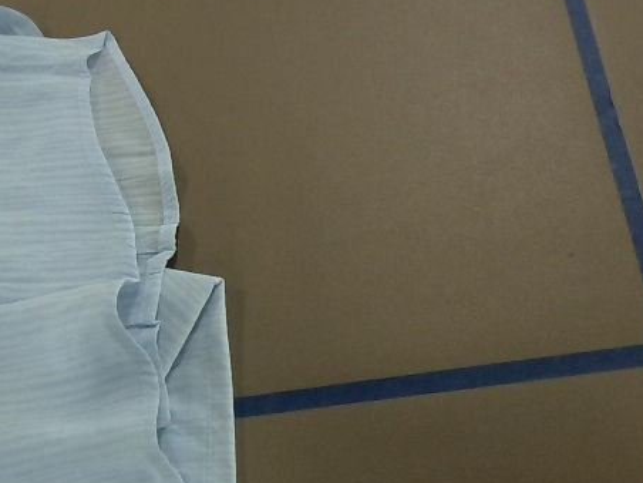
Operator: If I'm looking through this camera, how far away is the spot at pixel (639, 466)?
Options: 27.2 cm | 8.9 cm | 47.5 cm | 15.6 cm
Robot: 27.2 cm
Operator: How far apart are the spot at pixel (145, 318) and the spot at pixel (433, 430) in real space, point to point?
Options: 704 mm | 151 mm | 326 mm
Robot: 151 mm
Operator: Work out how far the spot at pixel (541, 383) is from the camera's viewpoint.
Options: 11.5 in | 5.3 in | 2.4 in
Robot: 11.5 in
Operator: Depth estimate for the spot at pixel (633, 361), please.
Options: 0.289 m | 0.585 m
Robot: 0.289 m
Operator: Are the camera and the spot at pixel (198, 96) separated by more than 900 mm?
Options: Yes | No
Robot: No
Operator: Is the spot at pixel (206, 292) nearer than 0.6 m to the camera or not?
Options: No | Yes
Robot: Yes
